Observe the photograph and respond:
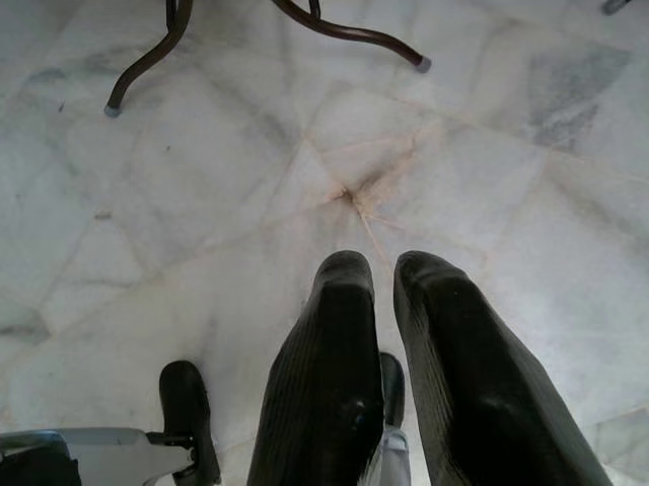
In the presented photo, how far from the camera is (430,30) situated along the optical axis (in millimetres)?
843

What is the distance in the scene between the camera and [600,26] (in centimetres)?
83.4

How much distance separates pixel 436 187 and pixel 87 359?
688 mm

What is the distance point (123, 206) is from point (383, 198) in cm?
50.0

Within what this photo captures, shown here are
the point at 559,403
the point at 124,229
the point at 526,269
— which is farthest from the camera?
the point at 124,229

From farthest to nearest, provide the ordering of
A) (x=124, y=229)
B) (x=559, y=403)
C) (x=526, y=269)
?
(x=124, y=229) → (x=526, y=269) → (x=559, y=403)

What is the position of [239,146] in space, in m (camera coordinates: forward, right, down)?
(0.801, -0.167, -0.182)

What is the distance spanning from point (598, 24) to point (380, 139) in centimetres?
52.6

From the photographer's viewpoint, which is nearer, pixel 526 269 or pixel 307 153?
pixel 526 269

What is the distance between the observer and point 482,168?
0.741 metres

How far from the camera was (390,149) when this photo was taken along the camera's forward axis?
764 millimetres

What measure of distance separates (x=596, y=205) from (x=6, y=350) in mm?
1079

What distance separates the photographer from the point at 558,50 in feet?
2.682

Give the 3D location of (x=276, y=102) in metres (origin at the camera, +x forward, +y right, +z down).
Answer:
(0.823, -0.098, -0.275)

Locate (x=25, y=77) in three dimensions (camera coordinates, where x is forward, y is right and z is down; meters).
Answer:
(0.913, -0.671, -0.363)

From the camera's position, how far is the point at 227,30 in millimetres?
898

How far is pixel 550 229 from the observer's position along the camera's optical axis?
703 mm

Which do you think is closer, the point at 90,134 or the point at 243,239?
the point at 243,239

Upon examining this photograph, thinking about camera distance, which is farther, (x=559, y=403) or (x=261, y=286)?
(x=261, y=286)

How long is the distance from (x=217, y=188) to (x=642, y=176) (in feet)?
2.511

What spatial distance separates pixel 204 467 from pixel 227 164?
20.35 inches

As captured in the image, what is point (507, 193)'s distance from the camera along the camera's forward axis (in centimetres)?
72.5

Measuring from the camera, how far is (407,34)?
2.763 ft
